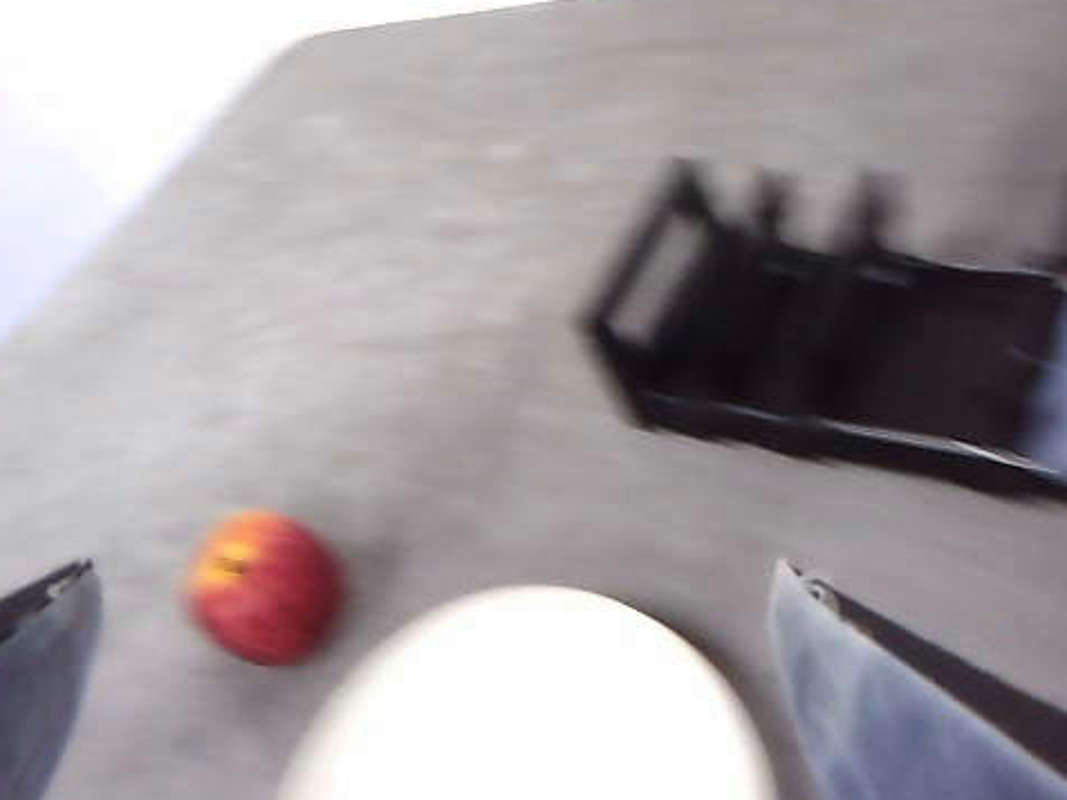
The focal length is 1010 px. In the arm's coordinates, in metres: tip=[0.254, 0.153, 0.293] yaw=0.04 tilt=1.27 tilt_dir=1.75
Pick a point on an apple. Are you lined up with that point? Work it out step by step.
Apple: pixel (263, 585)
Where the gripper would land if it went straight down: below the image
Offset right in the image ≈ -0.191 m
Offset up in the image ≈ 0.221 m
Image right, in the arm's axes = (cos(yaw), sin(yaw)) = (cos(0.04), sin(0.04)) = (0.999, 0.040)
Image up, in the arm's axes = (-sin(yaw), cos(yaw)) = (-0.040, 0.999)
Move = offset right × image right + offset up × image up = -0.191 × (0.999, 0.040) + 0.221 × (-0.040, 0.999) = (-0.200, 0.213) m
New position = tip + move = (0.254, 0.153) + (-0.200, 0.213) = (0.054, 0.366) m
Distance to move = √((-0.200)² + 0.213²) = 0.292 m
Lined up (within 0.02 m)? 0.292 ≥ 0.02, so no
